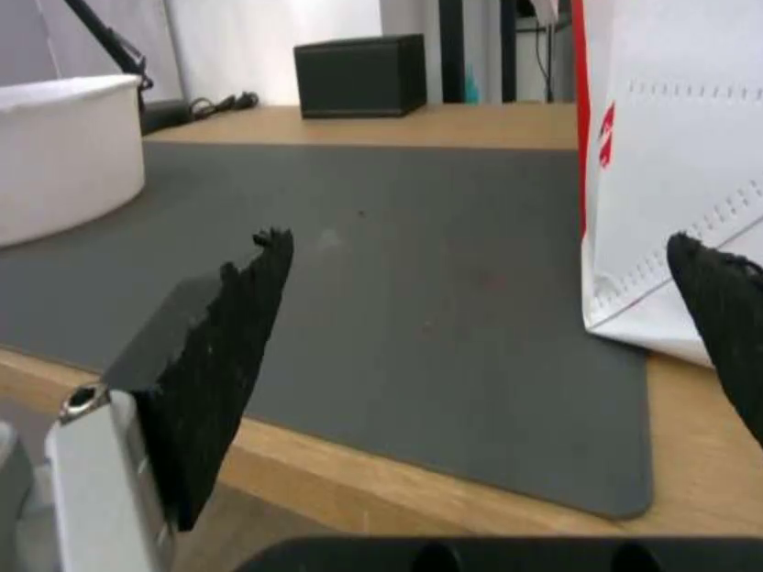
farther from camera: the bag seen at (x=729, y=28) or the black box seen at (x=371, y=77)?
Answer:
the black box
